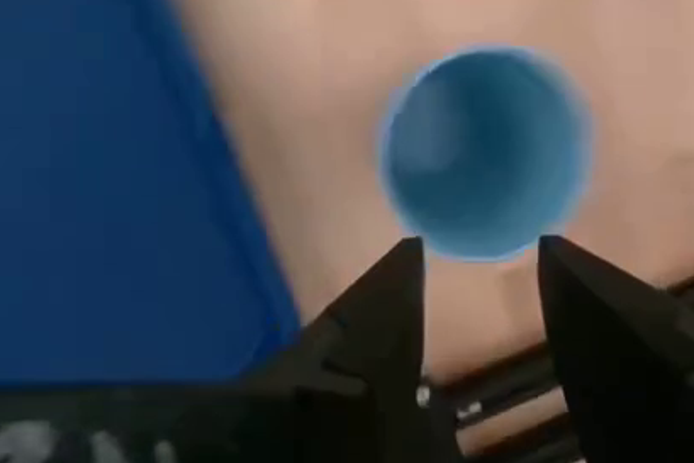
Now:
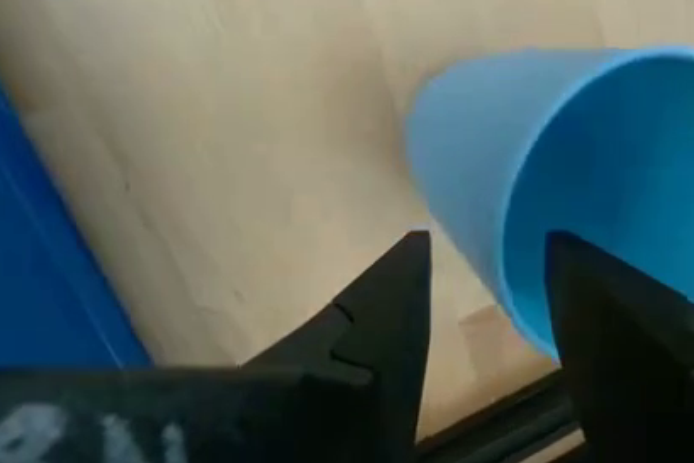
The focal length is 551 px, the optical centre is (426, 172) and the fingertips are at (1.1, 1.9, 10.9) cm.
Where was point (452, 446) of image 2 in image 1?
[486, 378]
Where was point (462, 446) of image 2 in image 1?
[494, 378]
